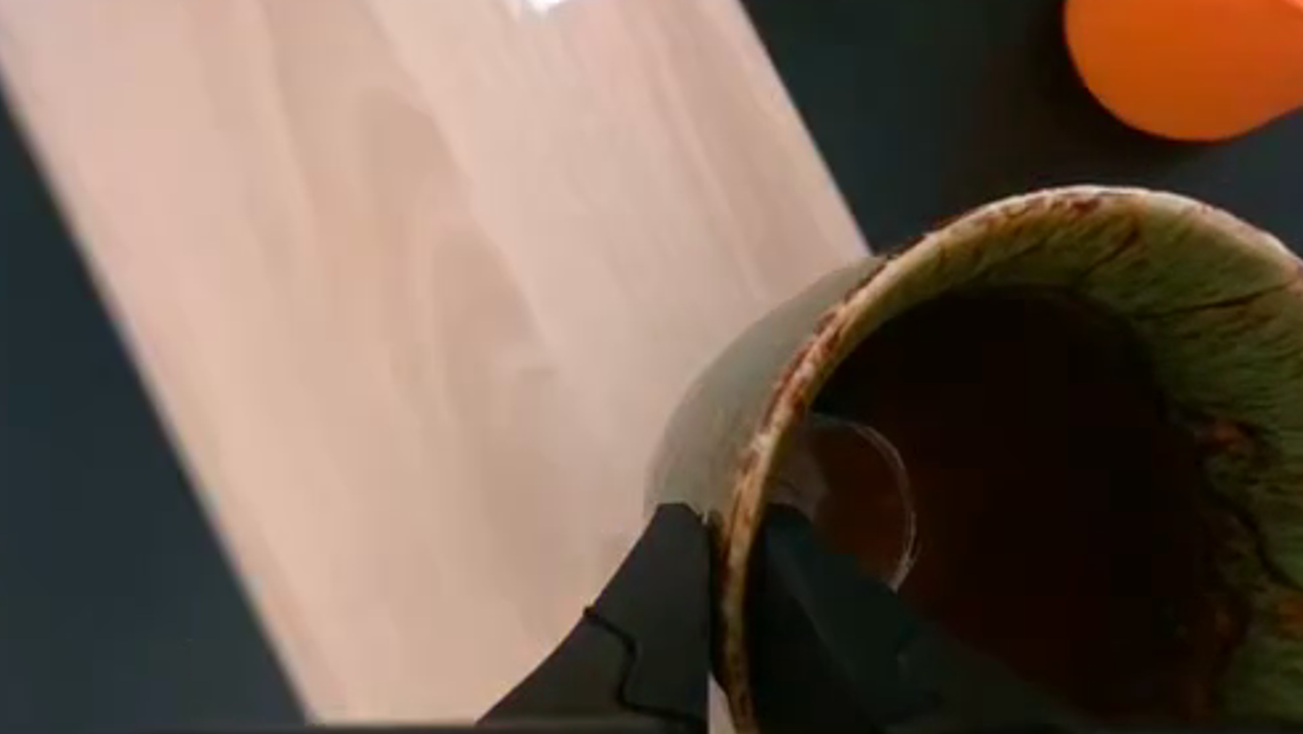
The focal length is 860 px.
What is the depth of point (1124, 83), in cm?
27.2
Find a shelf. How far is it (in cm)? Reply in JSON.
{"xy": [419, 316], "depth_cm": 25.0}
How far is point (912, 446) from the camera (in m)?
0.191
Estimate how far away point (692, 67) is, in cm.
26.4
